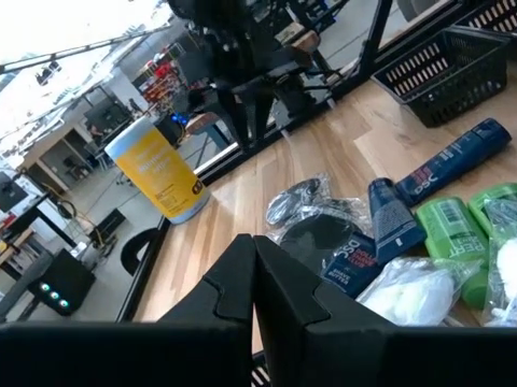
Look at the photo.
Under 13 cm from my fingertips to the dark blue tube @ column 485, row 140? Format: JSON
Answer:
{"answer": false}
